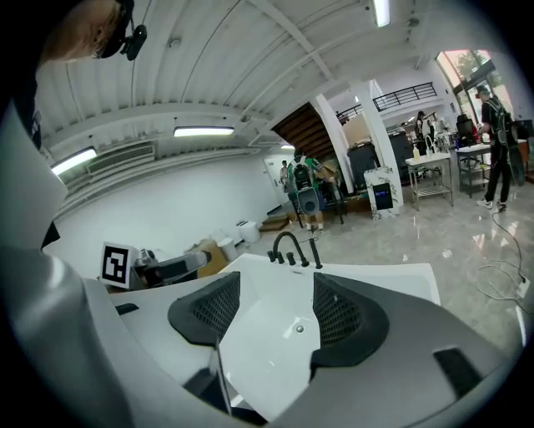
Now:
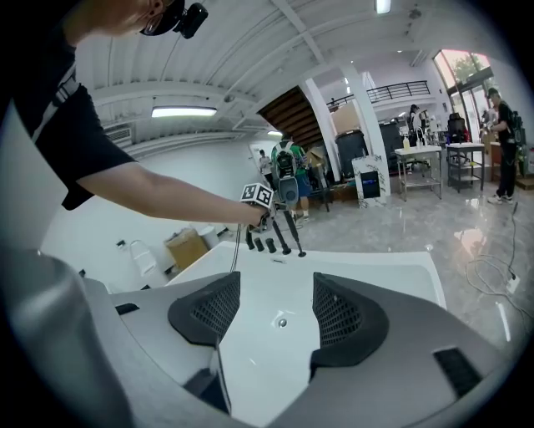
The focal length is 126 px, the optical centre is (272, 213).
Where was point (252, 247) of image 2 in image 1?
[273, 260]
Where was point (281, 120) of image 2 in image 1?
[294, 135]
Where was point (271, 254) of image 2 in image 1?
[290, 266]
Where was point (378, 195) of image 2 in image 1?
[391, 206]
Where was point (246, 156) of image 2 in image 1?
[261, 170]
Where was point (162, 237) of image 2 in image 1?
[182, 247]
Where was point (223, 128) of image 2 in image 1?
[239, 144]
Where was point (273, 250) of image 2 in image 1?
[292, 263]
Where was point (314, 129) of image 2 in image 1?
[325, 143]
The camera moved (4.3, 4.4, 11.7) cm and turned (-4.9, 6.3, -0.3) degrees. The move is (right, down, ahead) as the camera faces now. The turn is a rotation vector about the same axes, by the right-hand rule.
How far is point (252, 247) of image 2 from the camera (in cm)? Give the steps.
In image 1: (273, 260)
Lens distortion: small
Without the rotation = (273, 260) rotated by (4.9, -6.3, 0.3) degrees = (259, 248)
Shift in x = 259 - 252 = 7 px, too small to triangulate
Depth ≈ 89.4 cm
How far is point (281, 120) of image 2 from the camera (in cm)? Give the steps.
In image 1: (294, 135)
Lens distortion: too large to triangulate
Depth ≈ 324.6 cm
